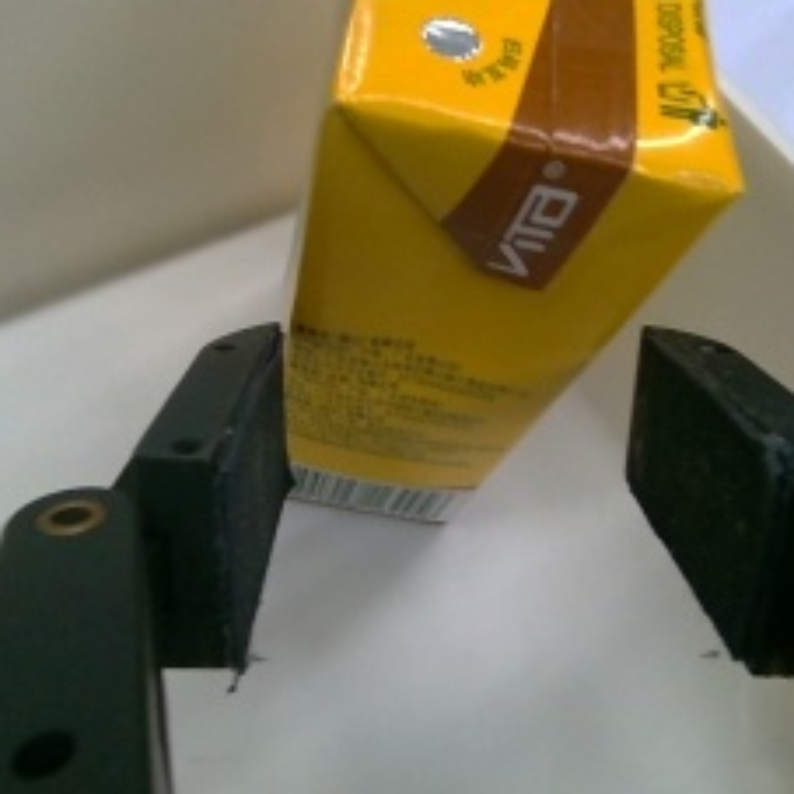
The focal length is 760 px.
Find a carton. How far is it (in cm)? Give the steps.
Pixel: (484, 218)
Opposite edges: (302, 237), (694, 237)
Apparent size = 694 - 302 = 392 px
Actual size: about 4.2 cm
Depth = focal length * actual size / apparent size = 760 * 4.2 / 392 = 8.1 cm
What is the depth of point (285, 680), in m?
0.150
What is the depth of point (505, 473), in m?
0.177
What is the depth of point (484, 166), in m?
0.073
